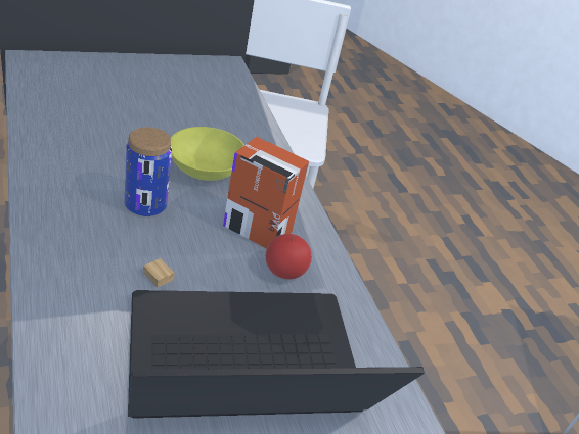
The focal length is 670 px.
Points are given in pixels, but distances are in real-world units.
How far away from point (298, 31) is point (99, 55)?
3.213ft

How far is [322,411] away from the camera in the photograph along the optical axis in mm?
918

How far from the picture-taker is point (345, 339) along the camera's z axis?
1.023m

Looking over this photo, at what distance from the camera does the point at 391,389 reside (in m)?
0.826

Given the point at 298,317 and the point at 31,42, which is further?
the point at 31,42

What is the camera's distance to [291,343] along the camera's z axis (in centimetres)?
99.7

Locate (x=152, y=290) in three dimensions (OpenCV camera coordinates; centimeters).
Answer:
(-20.9, 11.3, 102.8)

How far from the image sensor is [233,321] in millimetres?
1010

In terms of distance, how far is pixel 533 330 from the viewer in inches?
97.91

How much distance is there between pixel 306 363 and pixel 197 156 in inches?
21.04

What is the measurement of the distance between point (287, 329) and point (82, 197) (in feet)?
1.470

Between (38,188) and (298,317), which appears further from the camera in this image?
(38,188)

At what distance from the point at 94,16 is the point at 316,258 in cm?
81.5

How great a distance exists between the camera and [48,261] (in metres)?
1.051

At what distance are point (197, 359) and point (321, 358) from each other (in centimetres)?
18.1

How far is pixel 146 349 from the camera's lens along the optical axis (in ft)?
3.084

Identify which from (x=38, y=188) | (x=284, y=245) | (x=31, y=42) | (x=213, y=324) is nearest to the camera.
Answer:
(x=213, y=324)

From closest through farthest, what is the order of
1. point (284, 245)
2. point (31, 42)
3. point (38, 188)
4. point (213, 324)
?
point (213, 324) → point (284, 245) → point (38, 188) → point (31, 42)

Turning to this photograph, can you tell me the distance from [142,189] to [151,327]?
0.869 feet

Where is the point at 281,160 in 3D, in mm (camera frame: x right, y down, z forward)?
(-13, -92, 1102)

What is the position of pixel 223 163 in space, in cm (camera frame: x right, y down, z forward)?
(-13.1, -10.5, 133.3)

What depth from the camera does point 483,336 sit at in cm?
241.4
